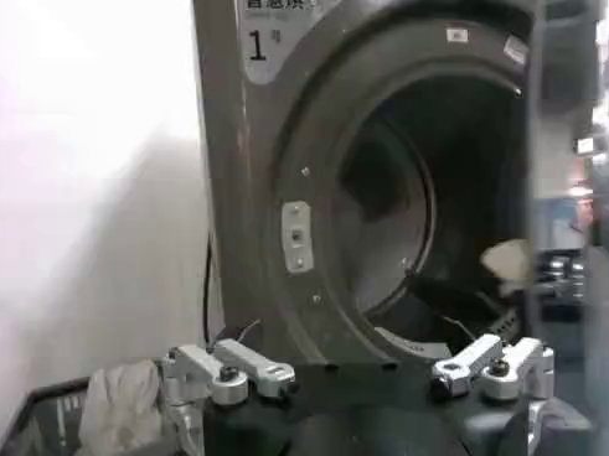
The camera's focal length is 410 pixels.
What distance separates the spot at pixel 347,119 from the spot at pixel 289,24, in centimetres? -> 12.6cm
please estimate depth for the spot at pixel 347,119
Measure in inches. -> 19.9in
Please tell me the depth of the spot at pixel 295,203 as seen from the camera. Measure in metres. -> 0.497m
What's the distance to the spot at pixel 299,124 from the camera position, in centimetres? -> 48.7cm
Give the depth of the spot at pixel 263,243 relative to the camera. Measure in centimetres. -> 48.8cm
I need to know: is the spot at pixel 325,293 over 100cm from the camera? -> Nope
